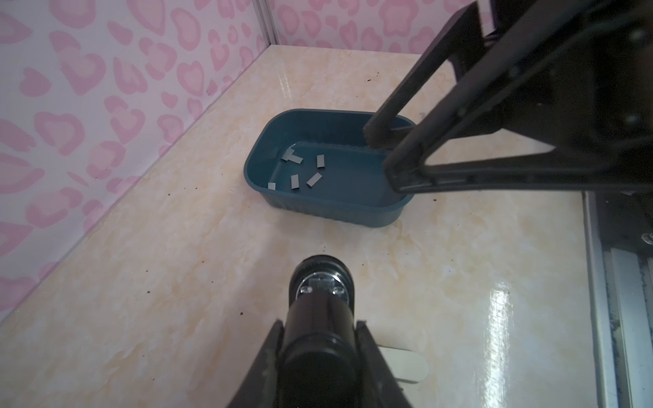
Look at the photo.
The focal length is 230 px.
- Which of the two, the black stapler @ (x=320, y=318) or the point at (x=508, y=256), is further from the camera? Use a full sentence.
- From the camera's viewpoint, the farther of the black stapler @ (x=320, y=318) and the point at (x=508, y=256) is the point at (x=508, y=256).
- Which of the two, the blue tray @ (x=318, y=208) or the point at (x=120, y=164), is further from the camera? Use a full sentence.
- From the camera's viewpoint, the farther of the blue tray @ (x=318, y=208) and the point at (x=120, y=164) is the point at (x=120, y=164).
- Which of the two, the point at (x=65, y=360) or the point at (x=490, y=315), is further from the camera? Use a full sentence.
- From the camera's viewpoint, the farther of the point at (x=65, y=360) and the point at (x=490, y=315) is the point at (x=65, y=360).
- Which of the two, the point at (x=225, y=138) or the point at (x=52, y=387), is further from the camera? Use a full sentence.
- From the camera's viewpoint, the farther of the point at (x=225, y=138) and the point at (x=52, y=387) is the point at (x=225, y=138).
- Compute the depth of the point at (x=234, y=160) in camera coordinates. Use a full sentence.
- Seen from the camera, the point at (x=234, y=160) lies at a depth of 45.1cm.
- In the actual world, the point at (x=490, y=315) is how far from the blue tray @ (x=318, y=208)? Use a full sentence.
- The blue tray @ (x=318, y=208) lies at a distance from the point at (x=490, y=315) of about 22.5cm.
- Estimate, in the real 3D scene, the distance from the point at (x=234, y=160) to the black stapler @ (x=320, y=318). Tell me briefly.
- Straight-line distance, the point at (x=234, y=160) to the black stapler @ (x=320, y=318): 42.6cm.
